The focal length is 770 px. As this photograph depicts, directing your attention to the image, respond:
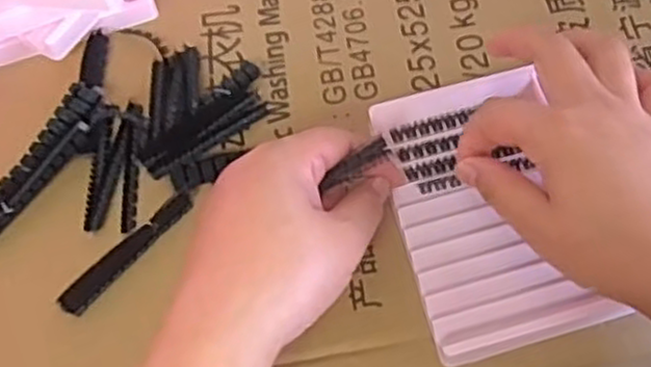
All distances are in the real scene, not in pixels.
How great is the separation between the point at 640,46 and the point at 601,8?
0.04 metres

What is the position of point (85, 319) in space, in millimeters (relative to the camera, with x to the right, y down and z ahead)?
(-116, 65, 399)

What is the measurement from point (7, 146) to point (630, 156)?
0.32m

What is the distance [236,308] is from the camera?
1.037 ft

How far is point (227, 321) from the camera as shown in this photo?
0.31m

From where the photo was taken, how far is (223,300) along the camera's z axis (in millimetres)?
317

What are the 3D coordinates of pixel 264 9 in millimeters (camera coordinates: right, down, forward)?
(-37, -109, 477)

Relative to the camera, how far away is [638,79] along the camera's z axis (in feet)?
1.20

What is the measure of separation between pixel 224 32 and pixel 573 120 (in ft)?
0.76

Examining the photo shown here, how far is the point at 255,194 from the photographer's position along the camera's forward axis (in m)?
0.34

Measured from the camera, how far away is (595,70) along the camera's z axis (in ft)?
1.18

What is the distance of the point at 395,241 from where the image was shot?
0.40 metres

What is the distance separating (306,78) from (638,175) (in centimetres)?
20.8

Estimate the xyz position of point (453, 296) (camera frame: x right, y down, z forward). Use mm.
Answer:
(64, 55, 383)

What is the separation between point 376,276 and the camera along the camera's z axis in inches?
15.66

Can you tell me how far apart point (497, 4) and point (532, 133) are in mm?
158

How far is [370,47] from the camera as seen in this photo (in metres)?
0.46

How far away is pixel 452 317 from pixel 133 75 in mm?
227
